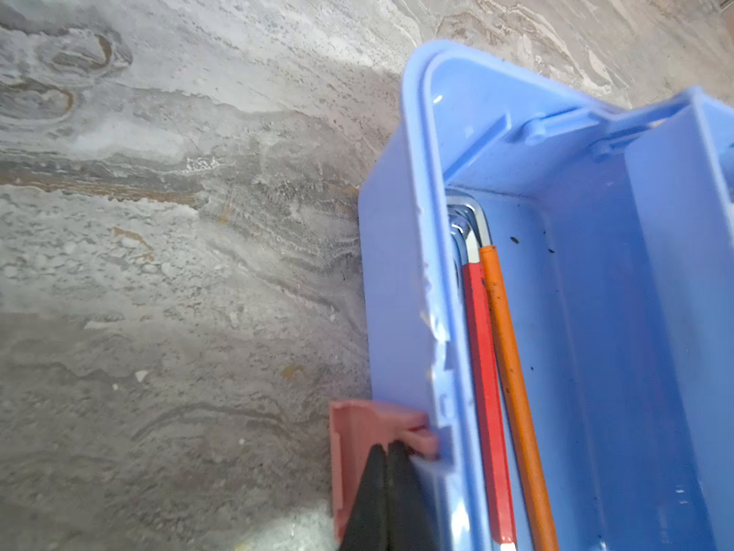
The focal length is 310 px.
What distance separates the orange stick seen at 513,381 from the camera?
161 mm
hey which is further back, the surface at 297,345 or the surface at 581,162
the surface at 581,162
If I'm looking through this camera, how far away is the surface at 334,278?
148 mm
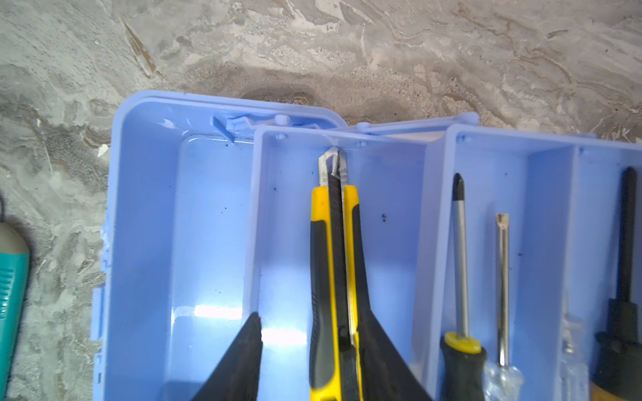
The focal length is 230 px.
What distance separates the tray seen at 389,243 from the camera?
136 mm
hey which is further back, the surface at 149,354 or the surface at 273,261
the surface at 149,354
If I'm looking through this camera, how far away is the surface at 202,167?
214 mm
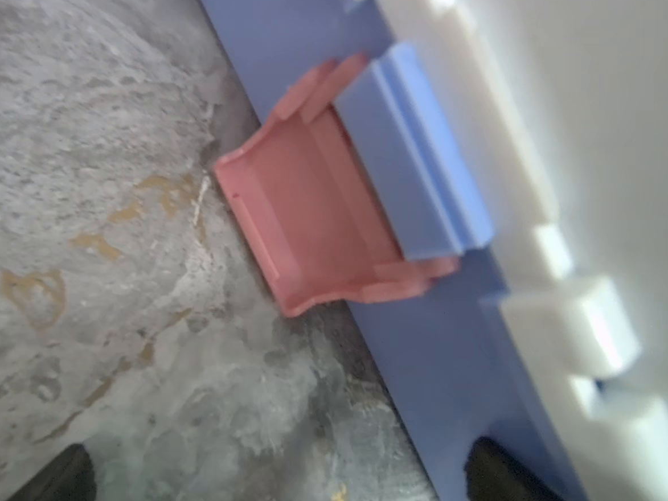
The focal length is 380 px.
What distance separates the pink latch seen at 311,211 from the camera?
97 mm
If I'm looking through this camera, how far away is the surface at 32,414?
88 mm
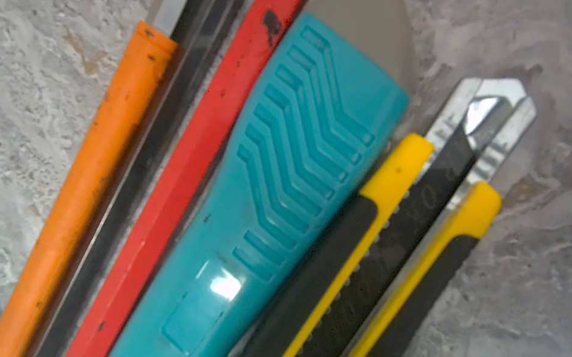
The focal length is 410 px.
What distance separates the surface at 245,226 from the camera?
98 mm
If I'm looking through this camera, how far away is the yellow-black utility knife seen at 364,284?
95 mm
